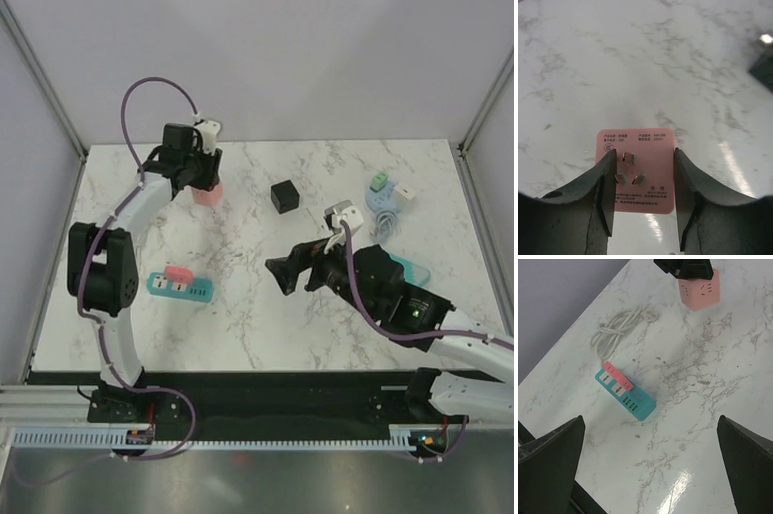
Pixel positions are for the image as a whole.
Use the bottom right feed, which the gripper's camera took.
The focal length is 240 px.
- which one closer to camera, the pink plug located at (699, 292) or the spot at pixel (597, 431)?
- The pink plug located at (699, 292).
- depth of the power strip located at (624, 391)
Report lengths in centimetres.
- 48.5 cm.
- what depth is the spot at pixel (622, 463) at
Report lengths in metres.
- 0.442 m.
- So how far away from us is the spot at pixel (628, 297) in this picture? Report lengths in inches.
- 27.3 in.
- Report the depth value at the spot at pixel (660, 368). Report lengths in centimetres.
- 52.0 cm.
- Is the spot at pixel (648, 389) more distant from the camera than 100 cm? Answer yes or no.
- No.
